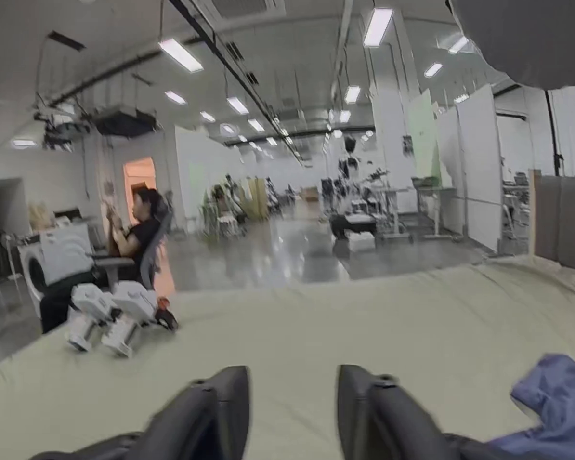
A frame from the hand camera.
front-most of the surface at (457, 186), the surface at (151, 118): the surface at (457, 186)
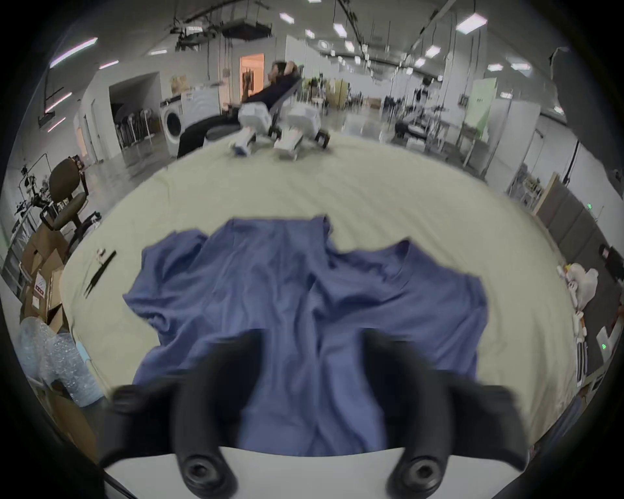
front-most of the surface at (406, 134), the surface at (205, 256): the surface at (205, 256)
